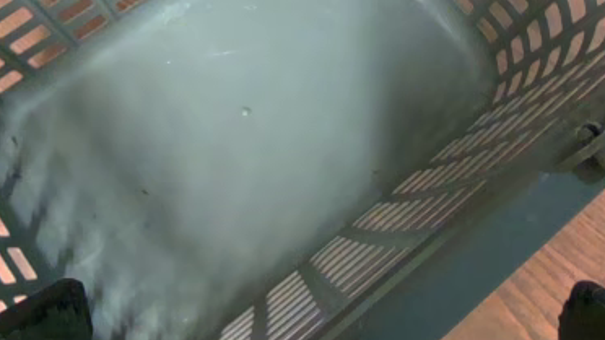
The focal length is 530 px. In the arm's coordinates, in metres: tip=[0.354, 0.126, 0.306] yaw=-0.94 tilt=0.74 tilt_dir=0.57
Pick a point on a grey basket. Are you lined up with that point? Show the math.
Grey basket: pixel (287, 75)
Spot straight below the gripper: (294, 287)
Gap right in the image ≈ -0.009 m
Gap up in the image ≈ 0.157 m
Image right, in the arm's axes = (cos(yaw), sin(yaw)) = (cos(-0.94), sin(-0.94)) = (0.590, -0.808)
Image up, in the arm's axes = (-sin(yaw), cos(yaw)) = (0.808, 0.590)
Move = gap right × image right + gap up × image up = -0.009 × (0.590, -0.808) + 0.157 × (0.808, 0.590) = (0.122, 0.100) m
Goal = tip + move = (0.354, 0.126) + (0.122, 0.100) = (0.476, 0.226) m
Distance to move = √(0.122² + 0.100²) = 0.158 m
Lined up (within 0.02 m)? 0.158 ≥ 0.02, so no
